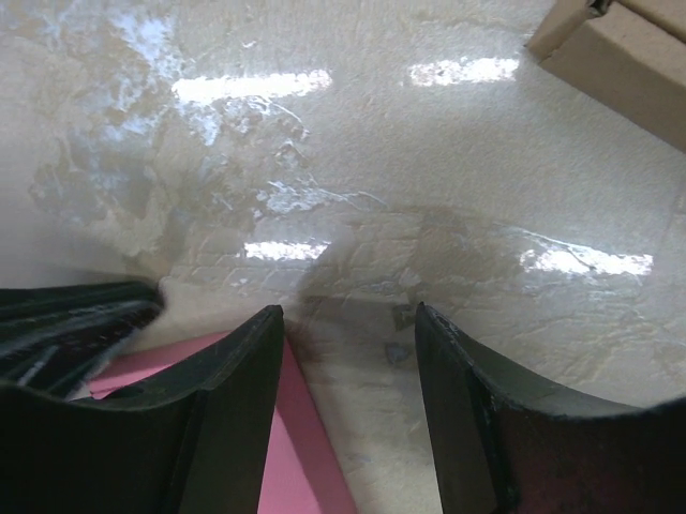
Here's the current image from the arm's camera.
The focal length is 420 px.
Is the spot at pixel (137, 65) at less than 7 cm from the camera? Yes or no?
no
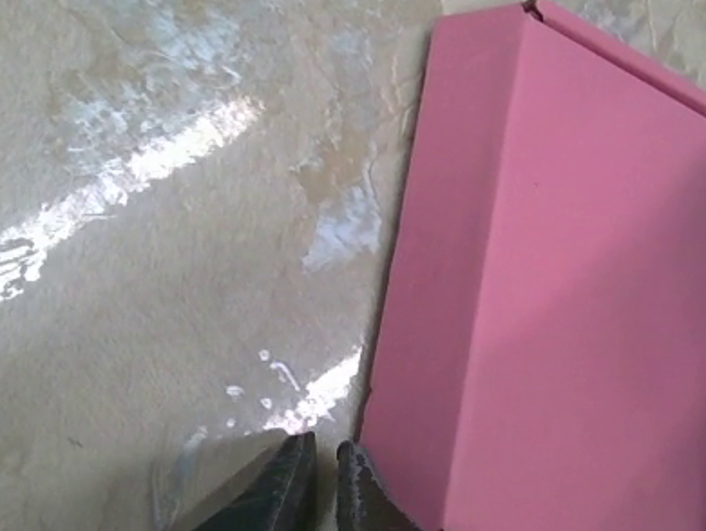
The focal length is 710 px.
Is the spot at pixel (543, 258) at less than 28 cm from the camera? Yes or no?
yes
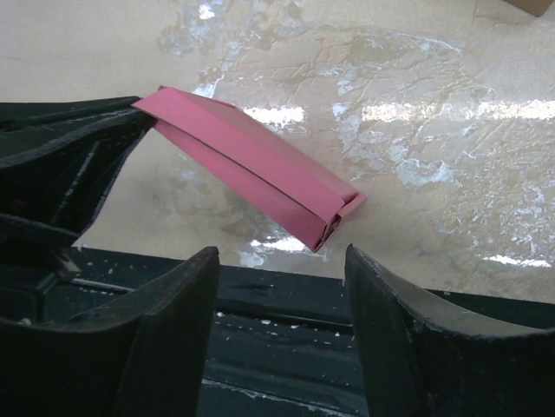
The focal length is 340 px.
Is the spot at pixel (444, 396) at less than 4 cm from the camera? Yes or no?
no
